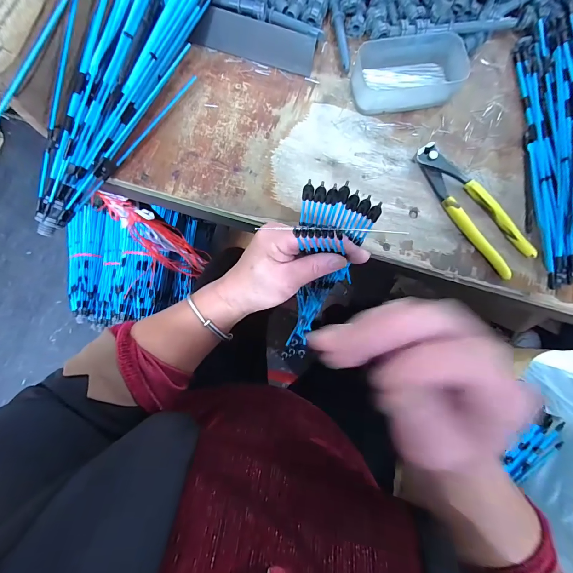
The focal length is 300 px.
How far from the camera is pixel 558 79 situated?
33.9 centimetres

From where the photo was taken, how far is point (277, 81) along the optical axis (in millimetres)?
358

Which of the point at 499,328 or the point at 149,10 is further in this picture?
the point at 499,328

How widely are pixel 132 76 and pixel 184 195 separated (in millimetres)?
122

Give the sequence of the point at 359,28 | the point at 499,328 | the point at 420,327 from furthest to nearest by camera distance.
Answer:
the point at 499,328, the point at 359,28, the point at 420,327

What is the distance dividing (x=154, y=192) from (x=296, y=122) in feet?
0.591

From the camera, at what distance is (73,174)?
11.40 inches

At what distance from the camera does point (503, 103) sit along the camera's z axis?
0.368 metres

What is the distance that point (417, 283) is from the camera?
37.01 inches

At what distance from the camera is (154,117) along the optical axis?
342 mm

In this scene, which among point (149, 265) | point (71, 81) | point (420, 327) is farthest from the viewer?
point (149, 265)

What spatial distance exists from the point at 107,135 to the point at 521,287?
1.510 feet

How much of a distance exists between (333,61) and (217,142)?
0.175 metres

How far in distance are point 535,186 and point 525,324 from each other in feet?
2.081

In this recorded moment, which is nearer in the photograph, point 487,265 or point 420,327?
point 420,327

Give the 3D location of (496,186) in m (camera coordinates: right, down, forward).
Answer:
(0.242, -0.115, 0.350)

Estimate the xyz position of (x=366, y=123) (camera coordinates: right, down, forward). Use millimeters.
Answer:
(93, -189, 355)

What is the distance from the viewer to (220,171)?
33.7 cm

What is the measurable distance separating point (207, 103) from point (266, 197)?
0.131m

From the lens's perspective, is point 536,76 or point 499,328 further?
point 499,328

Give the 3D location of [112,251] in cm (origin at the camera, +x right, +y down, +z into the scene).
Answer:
(-44.7, -8.9, 78.3)

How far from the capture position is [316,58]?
36.4 cm

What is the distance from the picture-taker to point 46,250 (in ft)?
3.727
